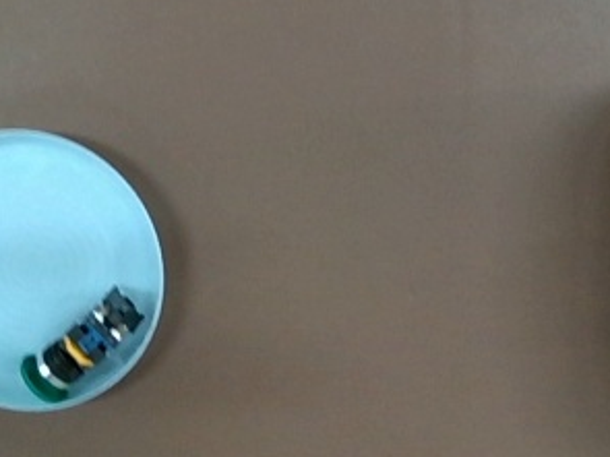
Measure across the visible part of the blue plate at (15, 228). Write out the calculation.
True size ≈ 18.3 cm
Edges: (24, 131), (24, 410)
Size in pixels = 410 − 131 = 279 px
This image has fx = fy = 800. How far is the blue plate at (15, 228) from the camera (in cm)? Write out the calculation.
Distance = focal length × true size ÷ size in pixels = 800 × 18.3 ÷ 279 = 52.5 cm
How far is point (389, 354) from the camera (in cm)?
53.2
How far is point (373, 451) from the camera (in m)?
0.541
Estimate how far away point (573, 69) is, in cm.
50.2
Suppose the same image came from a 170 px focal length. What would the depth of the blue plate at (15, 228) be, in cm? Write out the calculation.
Distance = focal length × true size ÷ size in pixels = 170 × 18.3 ÷ 279 = 11.2 cm
